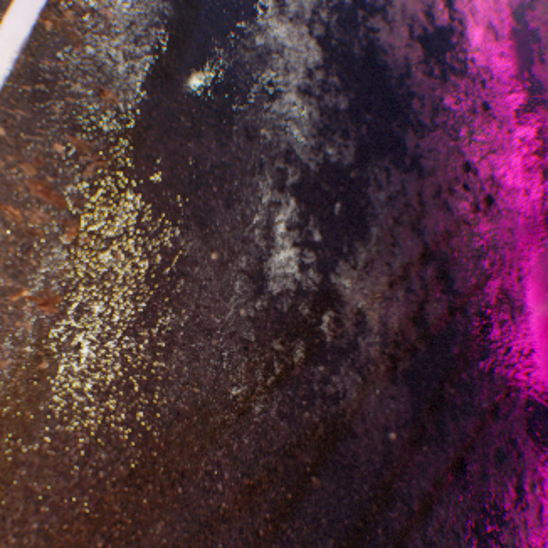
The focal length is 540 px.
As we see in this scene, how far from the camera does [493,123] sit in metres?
5.61

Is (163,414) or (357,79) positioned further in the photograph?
(357,79)

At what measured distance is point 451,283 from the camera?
4215 mm

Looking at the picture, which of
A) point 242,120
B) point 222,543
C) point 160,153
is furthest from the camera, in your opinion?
point 242,120

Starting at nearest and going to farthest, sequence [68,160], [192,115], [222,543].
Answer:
[222,543]
[68,160]
[192,115]

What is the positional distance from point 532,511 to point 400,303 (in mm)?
1651

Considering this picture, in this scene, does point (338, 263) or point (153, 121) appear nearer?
point (153, 121)

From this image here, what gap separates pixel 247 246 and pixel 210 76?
125 centimetres

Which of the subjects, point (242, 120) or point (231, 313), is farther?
point (242, 120)

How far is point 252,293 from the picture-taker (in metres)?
3.14

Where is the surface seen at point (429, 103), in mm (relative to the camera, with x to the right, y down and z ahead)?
(1323, -1452, 5111)

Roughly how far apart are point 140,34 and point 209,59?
1.59 ft

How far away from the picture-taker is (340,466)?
2964 millimetres

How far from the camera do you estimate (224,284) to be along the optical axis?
3055 millimetres

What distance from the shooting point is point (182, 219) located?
3.09 metres

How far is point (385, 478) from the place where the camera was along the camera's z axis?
310cm

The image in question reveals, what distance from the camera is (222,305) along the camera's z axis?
2989 millimetres

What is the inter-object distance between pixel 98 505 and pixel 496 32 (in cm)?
641

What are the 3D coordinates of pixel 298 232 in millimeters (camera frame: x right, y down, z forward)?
(138, -244, 3554)

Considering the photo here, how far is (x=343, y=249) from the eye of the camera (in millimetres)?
3724

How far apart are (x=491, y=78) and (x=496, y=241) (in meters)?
2.08

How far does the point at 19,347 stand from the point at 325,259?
6.56ft

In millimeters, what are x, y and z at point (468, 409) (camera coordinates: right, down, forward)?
(1303, 942, 3740)
